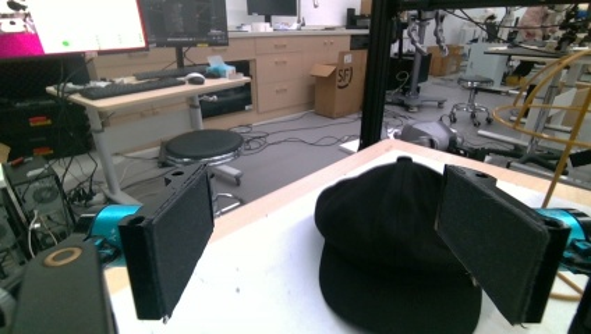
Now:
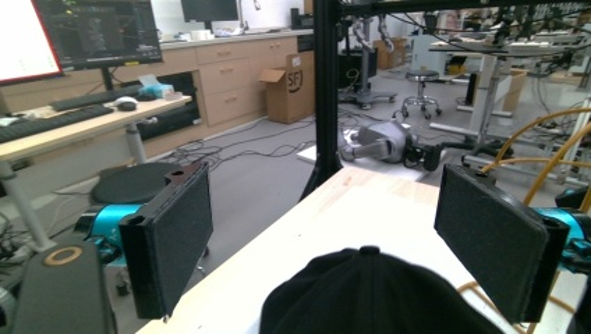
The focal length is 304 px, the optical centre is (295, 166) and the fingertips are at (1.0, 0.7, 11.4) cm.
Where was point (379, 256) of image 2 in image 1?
[410, 162]
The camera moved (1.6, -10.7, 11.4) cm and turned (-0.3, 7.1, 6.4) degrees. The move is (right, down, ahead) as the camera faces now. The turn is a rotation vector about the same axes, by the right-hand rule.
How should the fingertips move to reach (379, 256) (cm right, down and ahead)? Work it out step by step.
In image 1: (410, 162)
Lens distortion: small
Corrected for the turn = (410, 162) rotated by (0.3, -7.1, -6.4) degrees = (368, 150)
Parallax in y = 150 − 256 = -106 px
Pixels from centre = 150 − 166 = -16 px
Depth = (focal length × move down − pixels from centre × move ahead) / parallax = (304 × (-10.7) − (-16) × 11.4) / (-106) = (-3252.8 − (-182.4)) / (-106) = -3070.4 / (-106) = 29.0 cm
Right of the camera = (x − centre x) × depth / focal length = (379 − 295) × 29.0 / 304 = 8.0 cm
Down from the camera = (y − centre y) × depth / focal length = (256 − 166) × 29.0 / 304 = 8.6 cm
Offset = (right, down, depth) − fingertips = (8.0, 8.6, 29.0) − (1.0, 0.7, 11.4) = (7.0, 7.9, 17.6) cm
Is that point where the fingertips would close? no
